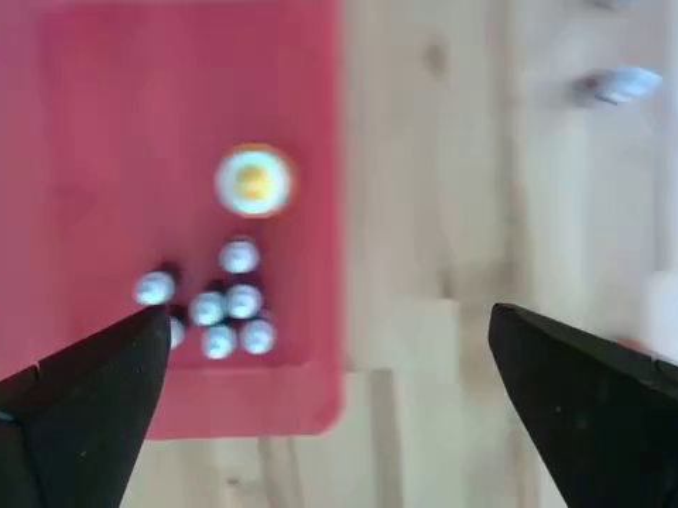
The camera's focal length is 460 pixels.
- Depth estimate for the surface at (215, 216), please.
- 28.8cm
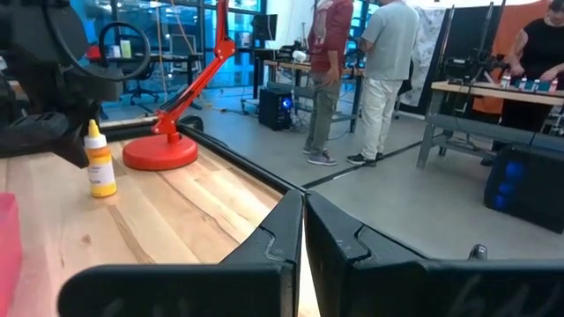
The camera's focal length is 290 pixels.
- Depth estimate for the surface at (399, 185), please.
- 221.2cm
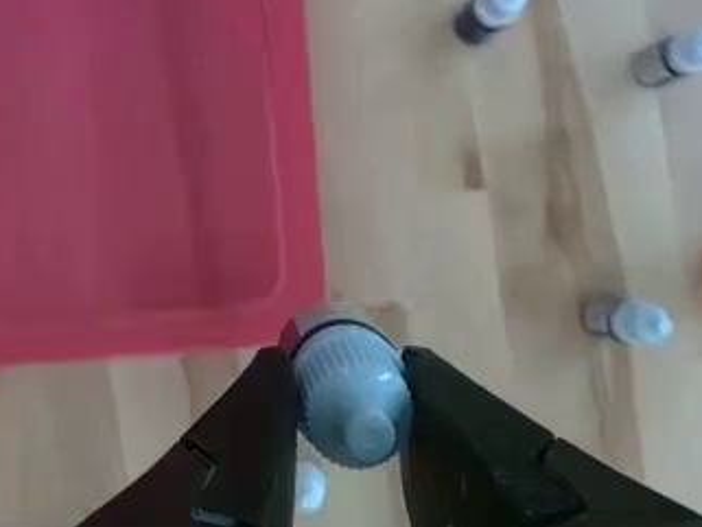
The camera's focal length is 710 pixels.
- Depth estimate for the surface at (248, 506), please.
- 6.1cm
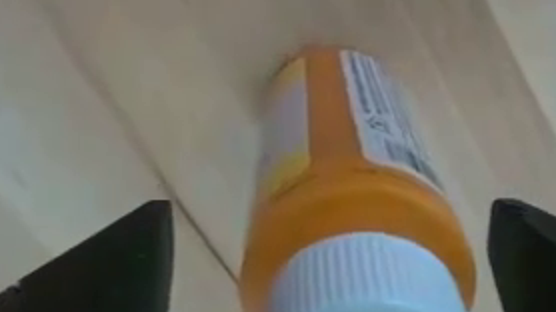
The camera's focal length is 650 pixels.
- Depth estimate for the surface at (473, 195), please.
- 17.4cm
